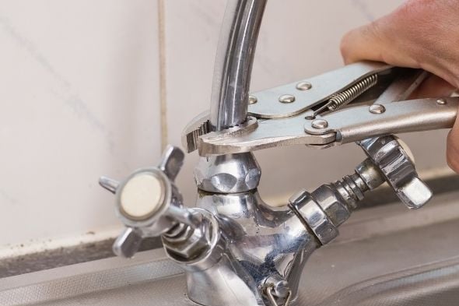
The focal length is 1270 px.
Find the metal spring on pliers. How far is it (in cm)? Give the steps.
Position in the image: (348, 94)
Opposite edges: (313, 115), (377, 77)
Span in pixels = sqrt((377 - 313)**2 + (115 - 77)**2) = 74 px
Actual span ~ 3.7 cm
Depth = focal length * actual span / span in pixels = 1270 * 3.7 / 74 = 63.5 cm
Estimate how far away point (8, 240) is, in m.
0.65
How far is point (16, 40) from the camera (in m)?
0.63
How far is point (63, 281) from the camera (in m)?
0.64
